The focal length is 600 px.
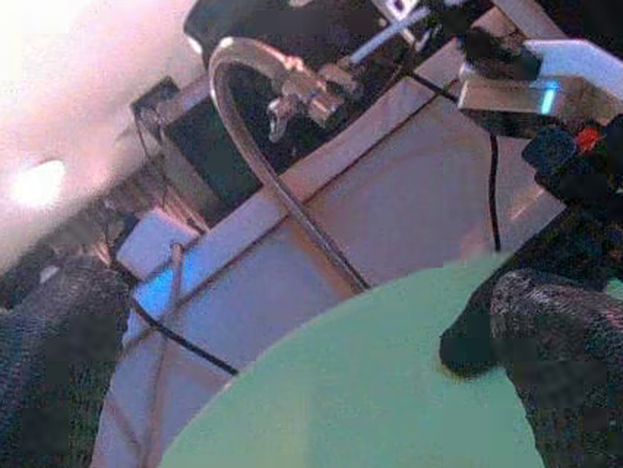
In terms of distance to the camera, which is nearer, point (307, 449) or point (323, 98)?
point (307, 449)

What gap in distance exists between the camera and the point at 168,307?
56.7 cm

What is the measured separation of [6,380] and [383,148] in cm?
62.8

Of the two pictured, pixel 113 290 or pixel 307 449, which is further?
pixel 307 449

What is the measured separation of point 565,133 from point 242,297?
41.8 cm

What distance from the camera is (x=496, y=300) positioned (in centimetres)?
10.8

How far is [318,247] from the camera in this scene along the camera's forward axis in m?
0.59

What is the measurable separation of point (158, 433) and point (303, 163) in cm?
30.7

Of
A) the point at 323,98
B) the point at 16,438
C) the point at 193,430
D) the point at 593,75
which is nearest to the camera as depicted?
the point at 16,438

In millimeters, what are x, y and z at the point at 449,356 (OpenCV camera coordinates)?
(53, 48, 233)

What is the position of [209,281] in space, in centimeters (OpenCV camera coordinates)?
(-10.2, 4.8, 58.8)

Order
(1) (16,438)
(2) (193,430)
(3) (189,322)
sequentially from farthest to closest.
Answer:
(3) (189,322) → (2) (193,430) → (1) (16,438)

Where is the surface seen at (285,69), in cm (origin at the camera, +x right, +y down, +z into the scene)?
(-1.8, -11.4, 41.5)

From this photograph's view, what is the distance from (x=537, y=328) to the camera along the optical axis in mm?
93

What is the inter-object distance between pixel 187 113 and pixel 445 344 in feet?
1.70

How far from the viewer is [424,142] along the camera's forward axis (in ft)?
2.24

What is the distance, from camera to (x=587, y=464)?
78mm

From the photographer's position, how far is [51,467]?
68 millimetres

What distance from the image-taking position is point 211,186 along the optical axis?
66.5 cm

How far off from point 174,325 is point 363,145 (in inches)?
10.87

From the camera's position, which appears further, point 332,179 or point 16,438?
point 332,179

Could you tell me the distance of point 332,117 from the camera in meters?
0.43

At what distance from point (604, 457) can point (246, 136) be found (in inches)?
18.81
